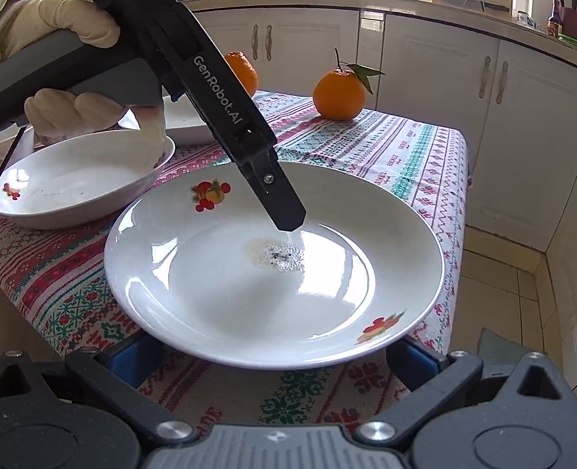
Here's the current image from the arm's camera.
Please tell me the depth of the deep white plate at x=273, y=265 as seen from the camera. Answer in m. Approximately 0.181 metres
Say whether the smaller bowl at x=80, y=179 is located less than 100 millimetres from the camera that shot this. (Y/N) N
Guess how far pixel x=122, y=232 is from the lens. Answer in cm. Approximately 15.6 centimetres
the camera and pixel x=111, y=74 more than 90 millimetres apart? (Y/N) Y
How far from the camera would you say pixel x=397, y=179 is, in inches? Approximately 12.9 inches
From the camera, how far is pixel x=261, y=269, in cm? Approximately 17.7 centimetres
